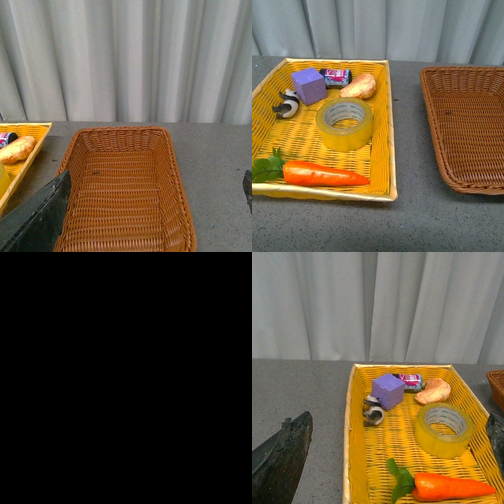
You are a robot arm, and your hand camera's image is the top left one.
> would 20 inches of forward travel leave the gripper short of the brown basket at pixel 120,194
no
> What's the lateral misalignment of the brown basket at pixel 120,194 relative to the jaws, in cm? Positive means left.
4.1
